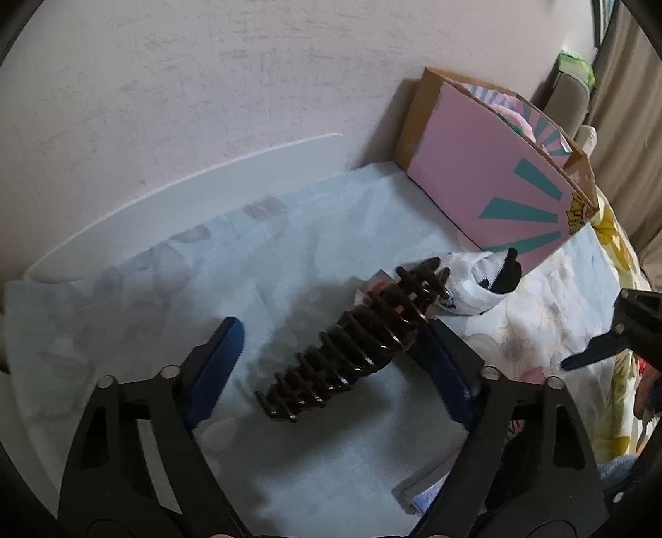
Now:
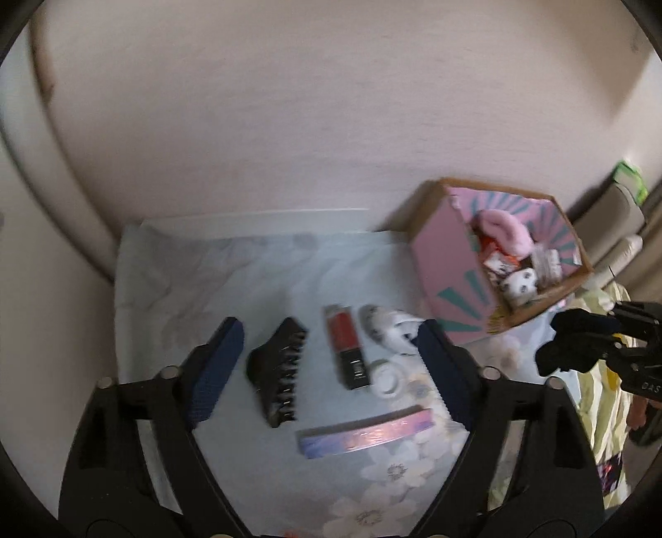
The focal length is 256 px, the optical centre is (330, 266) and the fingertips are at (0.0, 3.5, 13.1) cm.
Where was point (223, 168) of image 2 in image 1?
[102, 114]
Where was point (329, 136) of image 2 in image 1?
[266, 10]
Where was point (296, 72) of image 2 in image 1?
out of view
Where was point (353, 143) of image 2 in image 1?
[305, 20]
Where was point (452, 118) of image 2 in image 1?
out of view
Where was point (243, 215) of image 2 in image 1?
[158, 194]
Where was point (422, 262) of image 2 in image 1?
[436, 184]
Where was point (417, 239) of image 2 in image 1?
[415, 160]
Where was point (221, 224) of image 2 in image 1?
[129, 226]
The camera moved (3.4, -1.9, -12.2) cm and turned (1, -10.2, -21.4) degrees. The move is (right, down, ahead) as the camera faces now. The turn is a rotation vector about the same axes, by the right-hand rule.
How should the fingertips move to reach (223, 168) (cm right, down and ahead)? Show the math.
Match in image 1: (102, 114)
Lens distortion: too large to triangulate
Estimated depth ~ 21.0 cm
Right of the camera ~ -10.0 cm
Down from the camera ~ -9.0 cm
From the fingertips = (right, down, depth) - fingertips = (-10.0, -9.0, 21.0) - (0.0, 3.5, 13.1) = (-10.0, -12.5, 7.9) cm
Would the fingertips close on that exact spot? no
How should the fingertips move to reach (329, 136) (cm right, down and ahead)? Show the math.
Match in image 1: (266, 10)
Lens distortion: too large to triangulate
Estimated depth ~ 20.5 cm
Right of the camera ~ -0.1 cm
Down from the camera ~ -11.4 cm
From the fingertips = (right, down, depth) - fingertips = (-0.1, -11.4, 20.5) - (0.0, 3.5, 13.1) = (-0.1, -14.9, 7.4) cm
Would the fingertips close on that exact spot? no
